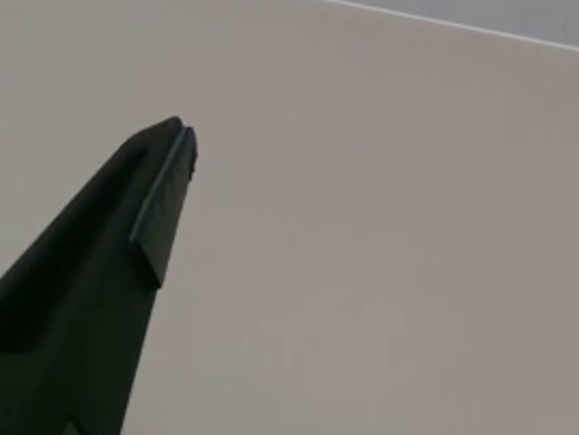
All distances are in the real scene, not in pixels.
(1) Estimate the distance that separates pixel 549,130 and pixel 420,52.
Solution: about 0.132 metres
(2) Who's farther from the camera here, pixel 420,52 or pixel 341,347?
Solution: pixel 420,52
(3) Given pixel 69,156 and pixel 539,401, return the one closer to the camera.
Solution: pixel 539,401
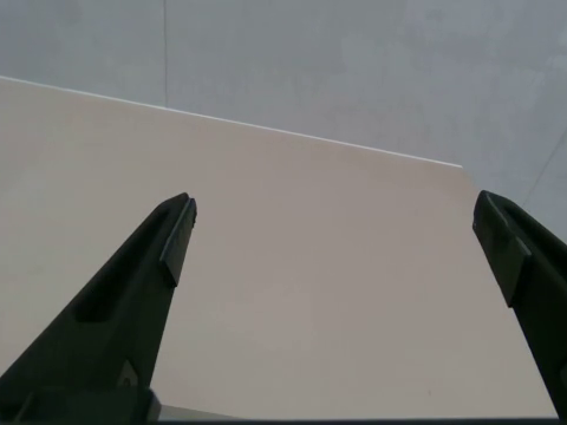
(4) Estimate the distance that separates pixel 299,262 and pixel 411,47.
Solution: about 0.481 metres
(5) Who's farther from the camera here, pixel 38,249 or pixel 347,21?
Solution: pixel 347,21
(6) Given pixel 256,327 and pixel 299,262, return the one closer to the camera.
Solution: pixel 256,327
